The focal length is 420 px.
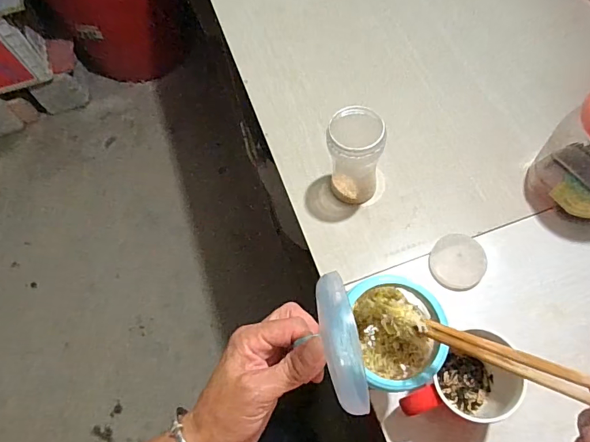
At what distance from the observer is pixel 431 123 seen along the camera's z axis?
22.31 inches

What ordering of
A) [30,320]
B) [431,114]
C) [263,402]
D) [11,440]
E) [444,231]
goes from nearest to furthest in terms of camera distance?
[263,402] → [444,231] → [431,114] → [11,440] → [30,320]

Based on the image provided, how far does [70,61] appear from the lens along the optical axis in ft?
5.39

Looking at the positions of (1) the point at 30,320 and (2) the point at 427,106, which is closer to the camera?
(2) the point at 427,106

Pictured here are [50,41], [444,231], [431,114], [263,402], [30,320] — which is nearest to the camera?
[263,402]

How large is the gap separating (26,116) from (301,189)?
155.7 centimetres

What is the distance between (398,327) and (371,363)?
0.332 feet

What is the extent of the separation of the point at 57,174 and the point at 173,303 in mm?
709

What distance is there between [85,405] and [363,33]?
120.3 cm

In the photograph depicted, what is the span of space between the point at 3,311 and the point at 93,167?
0.55 meters

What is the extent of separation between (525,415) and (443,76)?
0.45m

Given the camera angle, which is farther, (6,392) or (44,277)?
(44,277)

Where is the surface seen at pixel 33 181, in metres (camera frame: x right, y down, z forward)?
(-0.940, -0.145, 1.585)

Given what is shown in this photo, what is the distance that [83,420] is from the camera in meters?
1.20

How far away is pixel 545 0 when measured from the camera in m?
0.66

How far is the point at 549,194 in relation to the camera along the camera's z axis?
482 millimetres

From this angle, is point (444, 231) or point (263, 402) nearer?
point (263, 402)

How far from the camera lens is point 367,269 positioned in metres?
0.48

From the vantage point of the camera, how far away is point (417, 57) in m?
0.63

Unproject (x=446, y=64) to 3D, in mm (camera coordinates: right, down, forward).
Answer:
(229, -235, 616)

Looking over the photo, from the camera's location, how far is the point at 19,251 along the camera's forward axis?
145.7cm

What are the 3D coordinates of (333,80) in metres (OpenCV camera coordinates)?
(0.059, -0.210, 0.625)

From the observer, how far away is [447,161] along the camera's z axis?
53.7 cm
